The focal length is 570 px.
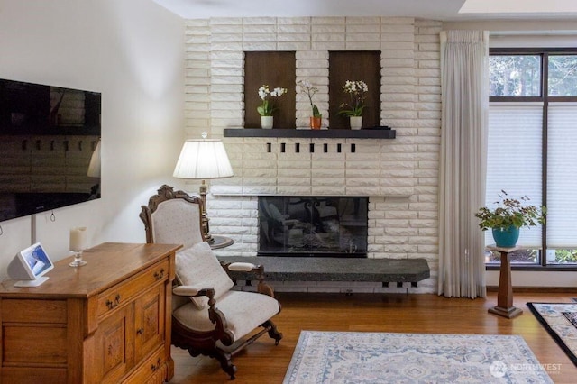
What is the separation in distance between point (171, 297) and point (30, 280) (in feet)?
3.89

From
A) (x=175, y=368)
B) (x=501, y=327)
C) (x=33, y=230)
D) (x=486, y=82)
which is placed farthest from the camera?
(x=486, y=82)

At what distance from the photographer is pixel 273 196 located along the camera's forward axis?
17.9 feet

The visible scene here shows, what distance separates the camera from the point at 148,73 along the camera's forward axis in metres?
4.55

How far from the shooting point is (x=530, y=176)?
560cm

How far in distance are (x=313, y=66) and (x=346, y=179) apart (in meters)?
1.12

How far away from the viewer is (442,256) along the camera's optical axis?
17.7 ft

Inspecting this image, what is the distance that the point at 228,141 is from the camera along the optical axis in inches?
213

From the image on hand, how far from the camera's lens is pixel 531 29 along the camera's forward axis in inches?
211

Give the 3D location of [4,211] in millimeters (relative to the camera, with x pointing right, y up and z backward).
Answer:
(-1326, -91, -2662)

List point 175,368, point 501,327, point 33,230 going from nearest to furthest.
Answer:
point 33,230, point 175,368, point 501,327

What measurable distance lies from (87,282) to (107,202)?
1371 mm

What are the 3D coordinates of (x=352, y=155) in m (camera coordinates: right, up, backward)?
(0.60, 0.35, -5.40)

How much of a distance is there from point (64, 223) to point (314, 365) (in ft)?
5.96

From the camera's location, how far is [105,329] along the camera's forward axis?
2.68 meters

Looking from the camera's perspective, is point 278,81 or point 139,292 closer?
point 139,292

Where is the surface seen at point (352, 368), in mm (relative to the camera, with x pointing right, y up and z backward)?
(419, -1145, -3697)

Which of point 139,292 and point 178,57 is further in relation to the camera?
point 178,57

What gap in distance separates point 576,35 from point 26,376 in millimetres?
5407

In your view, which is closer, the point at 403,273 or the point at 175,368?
the point at 175,368

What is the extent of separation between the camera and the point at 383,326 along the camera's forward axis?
4543 mm

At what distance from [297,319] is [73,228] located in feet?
7.07

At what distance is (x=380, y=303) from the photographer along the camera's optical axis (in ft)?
17.0
